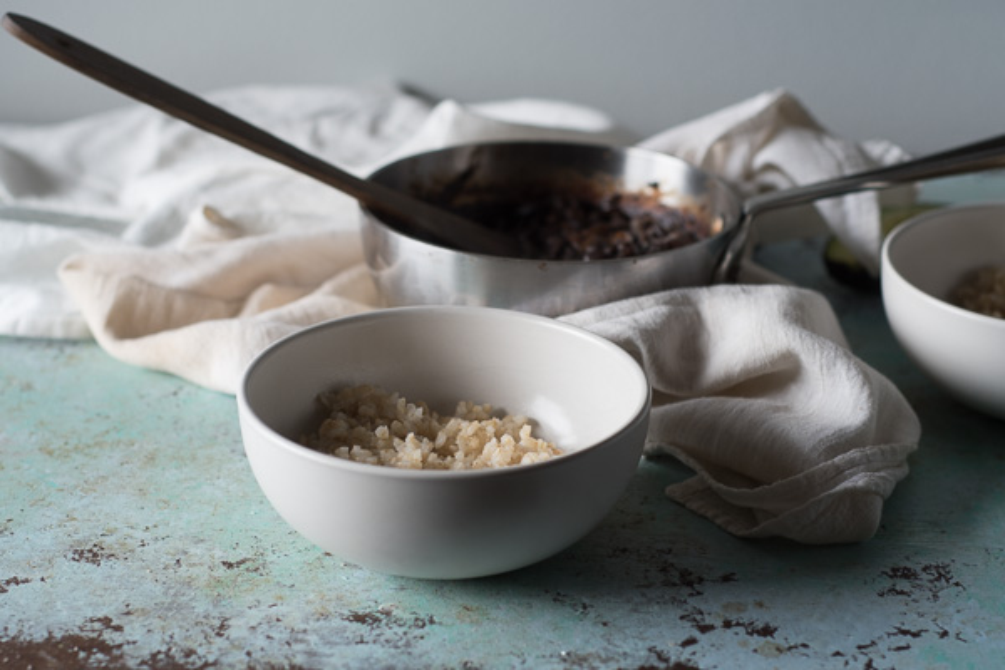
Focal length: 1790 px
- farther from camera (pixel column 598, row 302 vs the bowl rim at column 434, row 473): Pixel column 598, row 302
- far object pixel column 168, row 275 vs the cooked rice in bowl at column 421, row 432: Pixel column 168, row 275
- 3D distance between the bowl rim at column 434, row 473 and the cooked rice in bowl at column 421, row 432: 104 millimeters
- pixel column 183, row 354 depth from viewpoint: 842 millimeters
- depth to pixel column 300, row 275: 936 millimeters
